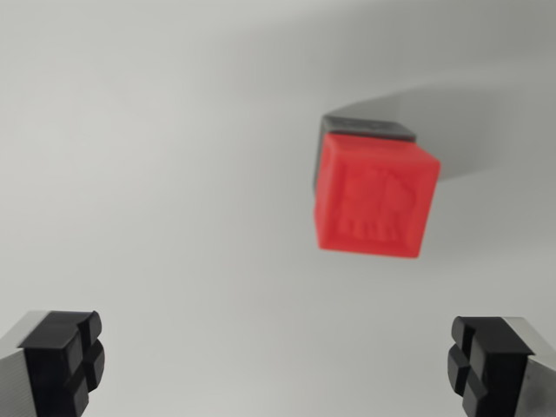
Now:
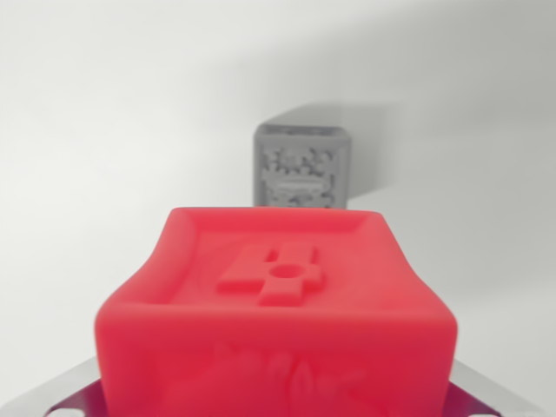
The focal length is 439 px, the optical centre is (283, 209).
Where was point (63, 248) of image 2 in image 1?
[129, 219]
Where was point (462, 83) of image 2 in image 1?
[510, 88]
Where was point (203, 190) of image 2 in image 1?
[264, 173]
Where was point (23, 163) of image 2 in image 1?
[99, 138]
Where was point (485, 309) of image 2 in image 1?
[507, 294]
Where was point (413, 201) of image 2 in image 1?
[454, 193]
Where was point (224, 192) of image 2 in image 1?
[282, 175]
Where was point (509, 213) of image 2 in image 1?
[539, 208]
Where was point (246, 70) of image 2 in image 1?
[314, 64]
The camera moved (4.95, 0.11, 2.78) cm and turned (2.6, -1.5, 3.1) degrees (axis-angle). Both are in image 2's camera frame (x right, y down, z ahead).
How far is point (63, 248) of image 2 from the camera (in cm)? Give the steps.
In image 1: (129, 219)
Lens distortion: small
With the camera's turn undone = (129, 219) rotated by (-2.6, 1.5, -3.1) degrees = (143, 247)
Shift in x = 143 - 63 = 80 px
Pixels from centre = 143 - 283 = -140 px
Depth = (focal length * move right - pixels from centre * move ahead) / shift = (439 * 4.95 - (-140) * 2.78) / 80 = (2173.05 - (-389.2)) / 80 = 2562.25 / 80 = 32.0 cm
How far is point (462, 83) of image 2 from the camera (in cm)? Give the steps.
In image 1: (510, 88)
Lens distortion: small
With the camera's turn undone = (510, 88) rotated by (-2.6, 1.5, -3.1) degrees = (516, 95)
Shift in x = 516 - 462 = 54 px
Pixels from centre = 516 - 283 = 233 px
Depth = (focal length * move right - pixels from centre * move ahead) / shift = (439 * 4.95 - 233 * 2.78) / 54 = (2173.05 - 647.74) / 54 = 1525.31 / 54 = 28.2 cm
